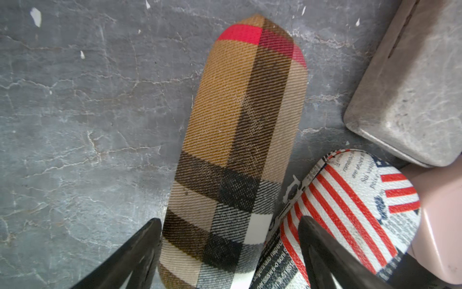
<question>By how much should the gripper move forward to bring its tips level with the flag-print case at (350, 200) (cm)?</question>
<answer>0.6 centimetres.</answer>
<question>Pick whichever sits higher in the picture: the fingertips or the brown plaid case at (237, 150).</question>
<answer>The brown plaid case at (237, 150).</answer>
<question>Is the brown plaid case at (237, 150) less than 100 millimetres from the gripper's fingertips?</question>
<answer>Yes.</answer>
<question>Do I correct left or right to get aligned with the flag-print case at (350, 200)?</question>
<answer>Right.</answer>
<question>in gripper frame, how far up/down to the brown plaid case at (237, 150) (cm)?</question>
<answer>Up by 4.7 centimetres.</answer>
